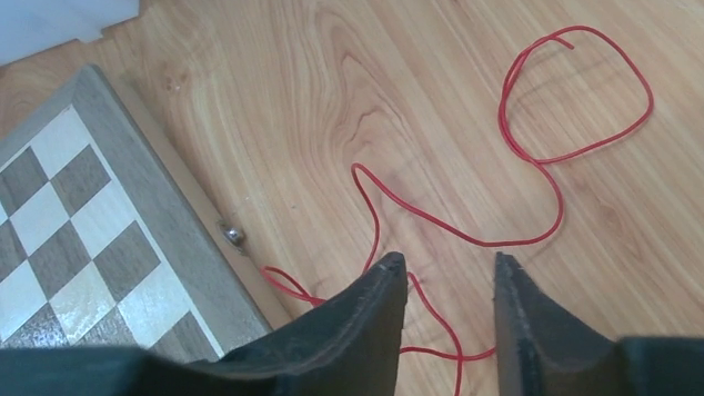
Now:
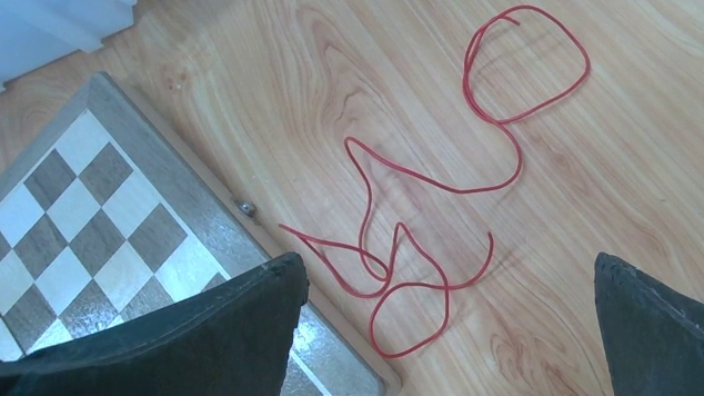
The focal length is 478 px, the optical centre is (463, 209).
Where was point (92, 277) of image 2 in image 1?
[48, 300]
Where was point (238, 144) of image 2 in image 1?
[234, 158]
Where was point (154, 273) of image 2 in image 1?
[118, 303]
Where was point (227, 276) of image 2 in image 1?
[199, 317]
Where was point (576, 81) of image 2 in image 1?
[636, 121]
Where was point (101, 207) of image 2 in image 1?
[70, 218]
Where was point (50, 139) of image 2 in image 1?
[27, 135]
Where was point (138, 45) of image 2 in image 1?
[140, 38]
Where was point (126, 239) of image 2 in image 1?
[91, 259]
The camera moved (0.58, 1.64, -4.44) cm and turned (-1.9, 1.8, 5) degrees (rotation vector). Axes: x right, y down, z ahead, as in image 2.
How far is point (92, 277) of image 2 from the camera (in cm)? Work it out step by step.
Same point in image 1: (48, 300)
Lens distortion: small
Corrected for the turn = (48, 300) rotated by (1.9, -1.8, -5) degrees = (33, 323)
Disparity in x = 33 - 92 = -59 px
Pixels from centre = 33 - 463 = -430 px
Depth = (focal length * move right - pixels from centre * move ahead) / disparity = (478 * 0.58 - (-430) * (-4.44)) / (-59) = (277.24 - 1909.2) / (-59) = -1631.96 / (-59) = 27.7 cm
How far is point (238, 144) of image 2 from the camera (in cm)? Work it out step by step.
Same point in image 1: (234, 158)
Lens distortion: small
Corrected for the turn = (234, 158) rotated by (1.9, -1.8, -5) degrees = (210, 162)
Disparity in x = 210 - 238 = -28 px
Pixels from centre = 210 - 463 = -253 px
Depth = (focal length * move right - pixels from centre * move ahead) / disparity = (478 * 0.58 - (-253) * (-4.44)) / (-28) = (277.24 - 1123.32) / (-28) = -846.08 / (-28) = 30.2 cm
